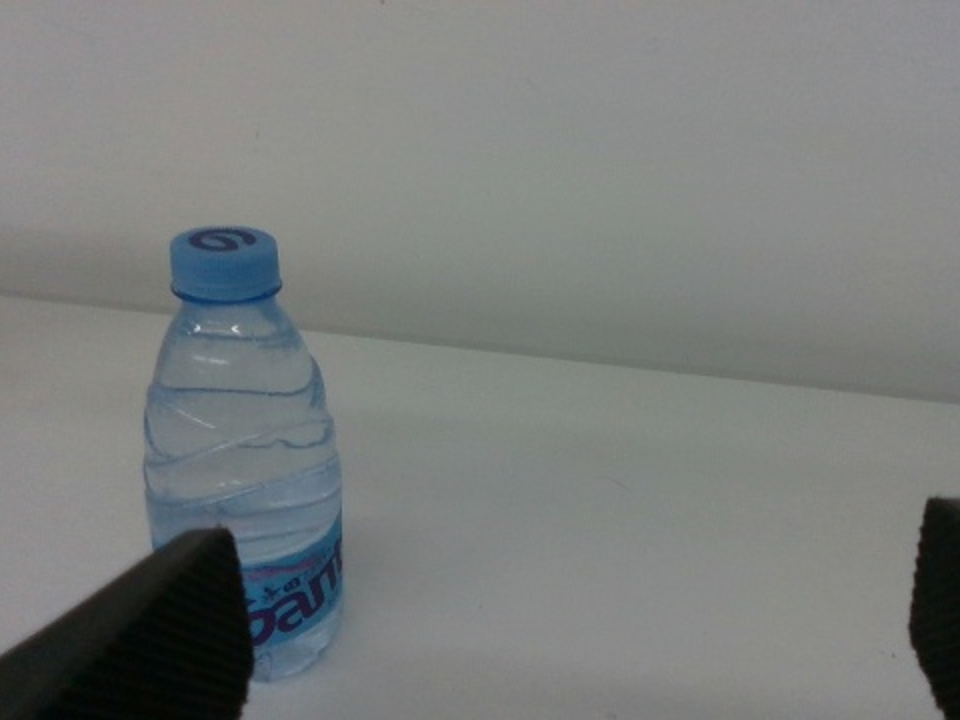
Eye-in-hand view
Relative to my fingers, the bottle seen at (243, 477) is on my left.
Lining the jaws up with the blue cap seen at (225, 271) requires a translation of 10.2 cm to the left and 0.5 cm up.
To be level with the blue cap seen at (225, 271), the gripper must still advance 16.0 cm.
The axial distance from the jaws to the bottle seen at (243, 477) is 15.9 cm.
